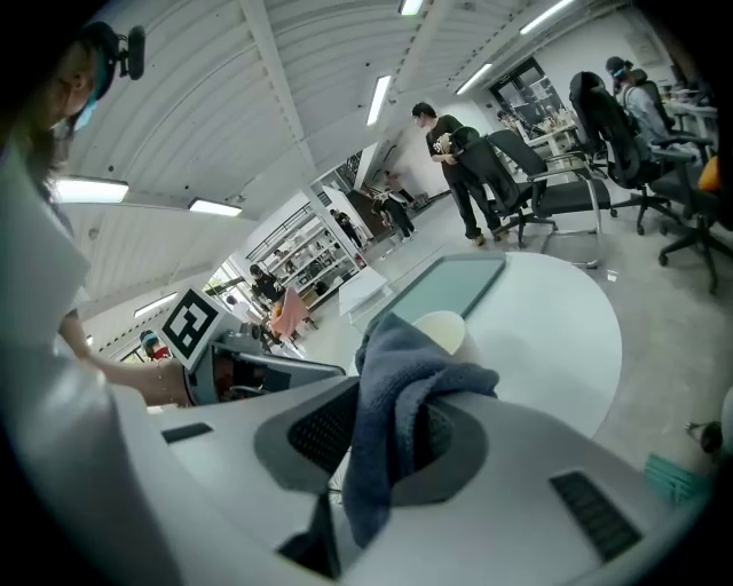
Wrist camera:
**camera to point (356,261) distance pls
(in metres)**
approximately 3.696 metres

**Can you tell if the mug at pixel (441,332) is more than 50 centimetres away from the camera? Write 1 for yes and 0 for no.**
0

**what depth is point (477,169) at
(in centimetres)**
approximately 113.0 centimetres

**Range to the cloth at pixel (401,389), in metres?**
approximately 0.078 metres

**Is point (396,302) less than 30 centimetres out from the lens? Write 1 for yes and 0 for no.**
0

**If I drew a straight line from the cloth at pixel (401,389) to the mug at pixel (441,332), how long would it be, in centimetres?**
approximately 14.2 centimetres

